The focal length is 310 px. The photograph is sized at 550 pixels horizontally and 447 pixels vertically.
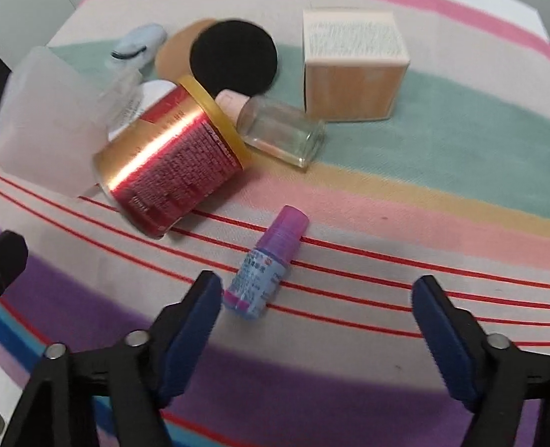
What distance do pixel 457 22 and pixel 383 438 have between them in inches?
12.04

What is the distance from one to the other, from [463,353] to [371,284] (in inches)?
3.24

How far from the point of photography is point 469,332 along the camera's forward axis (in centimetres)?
7.1

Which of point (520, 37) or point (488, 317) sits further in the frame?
point (520, 37)

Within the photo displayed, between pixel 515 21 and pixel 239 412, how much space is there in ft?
1.269

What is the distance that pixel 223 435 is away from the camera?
5.33 inches

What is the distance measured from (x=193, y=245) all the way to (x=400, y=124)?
138mm

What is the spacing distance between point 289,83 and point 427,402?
0.205 metres

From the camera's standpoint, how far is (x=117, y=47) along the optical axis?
192mm

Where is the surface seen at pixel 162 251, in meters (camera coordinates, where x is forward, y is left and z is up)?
(0.164, 0.063, -0.016)

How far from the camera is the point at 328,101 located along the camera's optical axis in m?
0.151

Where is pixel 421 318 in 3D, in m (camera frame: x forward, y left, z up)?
(0.096, -0.051, -0.035)

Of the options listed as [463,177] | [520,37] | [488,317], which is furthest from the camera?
[520,37]

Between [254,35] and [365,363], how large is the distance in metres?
0.196

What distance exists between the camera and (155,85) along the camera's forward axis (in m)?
0.175

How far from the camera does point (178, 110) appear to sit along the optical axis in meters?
0.121

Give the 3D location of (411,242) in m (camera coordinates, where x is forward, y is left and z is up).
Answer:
(0.149, -0.071, -0.011)

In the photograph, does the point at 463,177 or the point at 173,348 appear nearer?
the point at 173,348

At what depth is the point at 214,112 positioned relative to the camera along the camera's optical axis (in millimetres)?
121

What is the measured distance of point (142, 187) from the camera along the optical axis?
0.122m

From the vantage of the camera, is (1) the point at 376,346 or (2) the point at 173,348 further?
(1) the point at 376,346

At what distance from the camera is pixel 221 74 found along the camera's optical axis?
0.168 metres

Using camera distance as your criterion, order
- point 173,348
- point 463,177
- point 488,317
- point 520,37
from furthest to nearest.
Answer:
1. point 520,37
2. point 463,177
3. point 488,317
4. point 173,348
